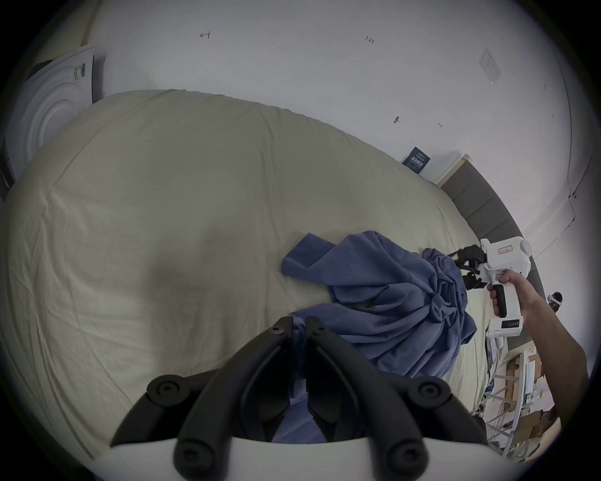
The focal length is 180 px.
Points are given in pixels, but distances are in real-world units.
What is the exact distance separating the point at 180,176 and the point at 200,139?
0.422ft

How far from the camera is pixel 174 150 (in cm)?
24.4

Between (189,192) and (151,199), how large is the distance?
0.057 metres

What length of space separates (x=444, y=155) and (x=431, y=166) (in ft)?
0.371

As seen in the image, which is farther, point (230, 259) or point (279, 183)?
point (279, 183)

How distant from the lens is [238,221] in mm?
221

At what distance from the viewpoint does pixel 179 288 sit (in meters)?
0.150

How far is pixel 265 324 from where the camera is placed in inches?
6.56

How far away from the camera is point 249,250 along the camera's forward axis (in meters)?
0.206

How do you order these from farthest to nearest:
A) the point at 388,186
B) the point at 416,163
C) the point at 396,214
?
the point at 416,163
the point at 388,186
the point at 396,214

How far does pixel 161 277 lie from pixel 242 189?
16.9cm

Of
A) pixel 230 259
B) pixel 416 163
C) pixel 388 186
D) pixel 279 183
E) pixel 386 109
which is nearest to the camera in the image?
pixel 230 259

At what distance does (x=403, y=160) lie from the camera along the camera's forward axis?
0.818m

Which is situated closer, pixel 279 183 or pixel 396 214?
pixel 279 183

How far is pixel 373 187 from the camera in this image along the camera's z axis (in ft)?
1.456

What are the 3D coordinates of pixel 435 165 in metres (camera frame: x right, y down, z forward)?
(0.800, -0.453, 0.799)

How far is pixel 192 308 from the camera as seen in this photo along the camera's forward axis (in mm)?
146

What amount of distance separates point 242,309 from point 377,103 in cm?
91.8

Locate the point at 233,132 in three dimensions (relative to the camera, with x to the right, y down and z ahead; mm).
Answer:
(-155, -250, 342)

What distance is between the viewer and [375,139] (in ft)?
2.468

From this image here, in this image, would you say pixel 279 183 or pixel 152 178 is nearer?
pixel 152 178

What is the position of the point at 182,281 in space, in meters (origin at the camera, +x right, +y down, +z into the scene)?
(-0.122, 0.041, 0.155)

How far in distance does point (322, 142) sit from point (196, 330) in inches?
21.71
